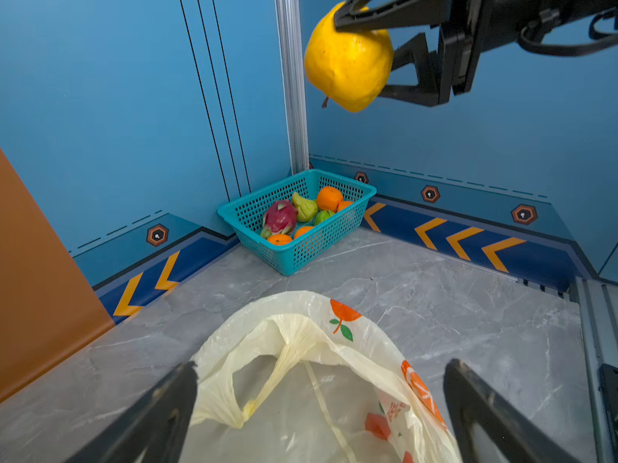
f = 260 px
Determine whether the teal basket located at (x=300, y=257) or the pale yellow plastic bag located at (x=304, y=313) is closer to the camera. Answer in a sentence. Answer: The teal basket located at (x=300, y=257) and the pale yellow plastic bag located at (x=304, y=313) differ in depth, and the closer of them is the pale yellow plastic bag.
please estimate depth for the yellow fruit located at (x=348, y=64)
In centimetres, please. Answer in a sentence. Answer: In this image, the depth of the yellow fruit located at (x=348, y=64) is roughly 20.3 centimetres.
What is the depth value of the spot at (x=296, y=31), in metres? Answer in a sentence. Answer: In camera coordinates, the spot at (x=296, y=31) has a depth of 0.670 metres.
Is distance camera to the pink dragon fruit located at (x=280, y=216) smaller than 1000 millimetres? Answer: yes
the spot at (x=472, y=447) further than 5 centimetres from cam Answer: yes
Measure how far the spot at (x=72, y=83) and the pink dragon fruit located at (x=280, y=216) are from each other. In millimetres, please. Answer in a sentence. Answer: distance from the spot at (x=72, y=83) to the pink dragon fruit located at (x=280, y=216) is roughly 427 millimetres
